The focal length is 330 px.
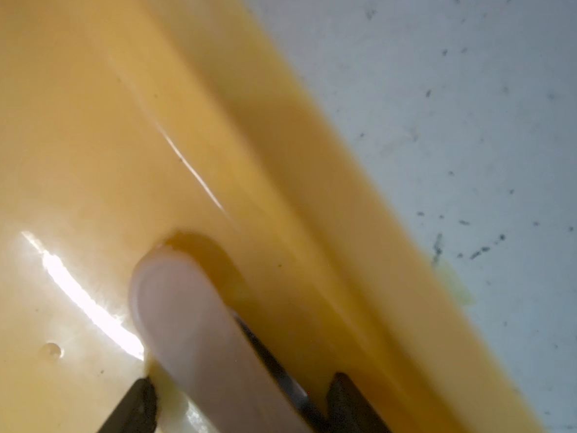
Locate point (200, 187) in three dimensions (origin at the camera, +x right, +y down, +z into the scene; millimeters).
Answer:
(-24, -7, 85)

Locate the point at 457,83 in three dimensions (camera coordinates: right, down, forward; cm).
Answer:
(4.3, -3.3, 9.4)

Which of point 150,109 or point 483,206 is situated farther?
point 483,206

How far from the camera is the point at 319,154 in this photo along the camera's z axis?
0.090 meters

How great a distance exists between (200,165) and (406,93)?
57 millimetres

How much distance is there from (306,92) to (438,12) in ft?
0.126

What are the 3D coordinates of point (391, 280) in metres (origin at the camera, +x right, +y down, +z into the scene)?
(0.028, 0.017, 0.099)

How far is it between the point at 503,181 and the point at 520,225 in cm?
1.3

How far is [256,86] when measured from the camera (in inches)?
3.35

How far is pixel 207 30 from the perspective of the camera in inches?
3.19

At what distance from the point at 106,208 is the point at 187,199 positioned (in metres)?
0.022

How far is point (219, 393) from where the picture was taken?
0.087m

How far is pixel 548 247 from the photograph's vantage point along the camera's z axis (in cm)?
10.5

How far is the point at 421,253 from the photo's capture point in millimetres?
100

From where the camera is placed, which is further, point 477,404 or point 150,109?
point 477,404

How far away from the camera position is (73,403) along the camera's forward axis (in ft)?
0.288

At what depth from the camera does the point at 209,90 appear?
0.082 m

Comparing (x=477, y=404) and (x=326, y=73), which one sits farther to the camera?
(x=477, y=404)

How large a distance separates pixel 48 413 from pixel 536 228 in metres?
0.148

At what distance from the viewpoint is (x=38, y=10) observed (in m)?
0.072

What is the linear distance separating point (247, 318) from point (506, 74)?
92 mm
